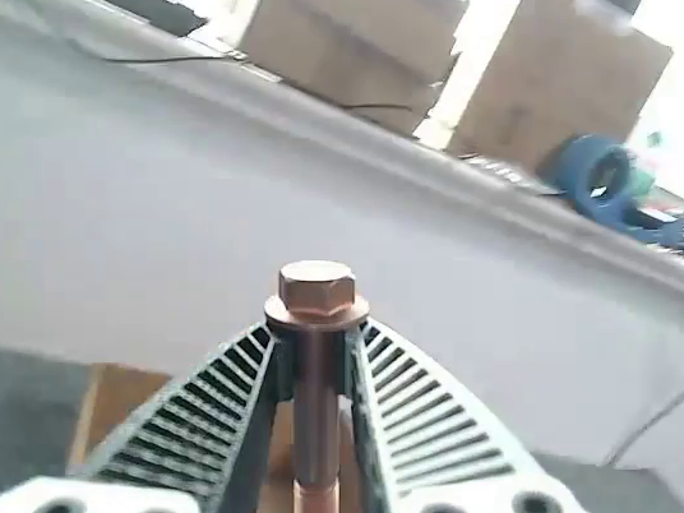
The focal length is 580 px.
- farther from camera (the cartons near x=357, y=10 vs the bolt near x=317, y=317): cartons
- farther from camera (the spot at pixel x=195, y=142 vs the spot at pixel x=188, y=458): spot at pixel x=195, y=142
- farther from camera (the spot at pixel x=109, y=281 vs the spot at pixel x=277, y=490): spot at pixel x=109, y=281
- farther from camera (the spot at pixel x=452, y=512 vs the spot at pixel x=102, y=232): spot at pixel x=102, y=232
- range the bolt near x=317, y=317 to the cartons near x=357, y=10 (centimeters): 38.6
